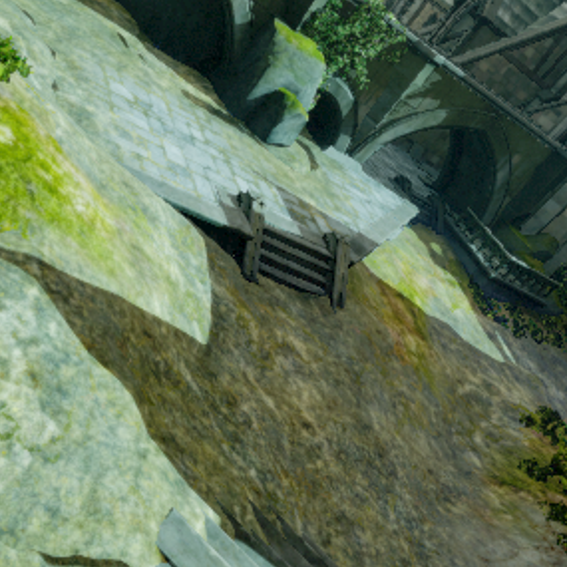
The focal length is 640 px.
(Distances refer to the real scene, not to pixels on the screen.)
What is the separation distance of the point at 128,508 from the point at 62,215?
4.77 m

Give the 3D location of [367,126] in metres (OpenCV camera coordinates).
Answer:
(3.04, -6.01, 26.04)

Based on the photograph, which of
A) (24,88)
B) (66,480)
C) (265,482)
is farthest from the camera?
(24,88)

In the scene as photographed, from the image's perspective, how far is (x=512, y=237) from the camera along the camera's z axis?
31.0 m

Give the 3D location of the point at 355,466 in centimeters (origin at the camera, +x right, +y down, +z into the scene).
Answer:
(137, 370, 1281)

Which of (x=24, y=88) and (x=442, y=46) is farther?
(x=442, y=46)

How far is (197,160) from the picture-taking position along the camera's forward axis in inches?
669

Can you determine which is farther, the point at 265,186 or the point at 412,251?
the point at 412,251

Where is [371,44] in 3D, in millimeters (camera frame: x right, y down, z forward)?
(2888, -8339, 23931)

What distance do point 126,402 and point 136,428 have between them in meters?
0.38

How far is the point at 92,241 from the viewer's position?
987 centimetres

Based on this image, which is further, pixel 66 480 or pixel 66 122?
pixel 66 122

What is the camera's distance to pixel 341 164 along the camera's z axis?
26.3 m

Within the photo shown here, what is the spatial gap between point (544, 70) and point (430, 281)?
1749 centimetres

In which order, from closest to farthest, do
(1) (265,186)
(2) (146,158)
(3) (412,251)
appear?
(2) (146,158), (1) (265,186), (3) (412,251)

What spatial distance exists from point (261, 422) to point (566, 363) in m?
21.1

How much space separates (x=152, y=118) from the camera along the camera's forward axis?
17.2m

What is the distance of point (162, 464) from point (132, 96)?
40.8 feet

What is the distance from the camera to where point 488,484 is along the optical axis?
1655cm

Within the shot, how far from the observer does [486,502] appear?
15.6 metres

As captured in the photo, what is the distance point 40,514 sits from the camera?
6.20m

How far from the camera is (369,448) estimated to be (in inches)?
534

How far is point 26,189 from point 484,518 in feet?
39.7
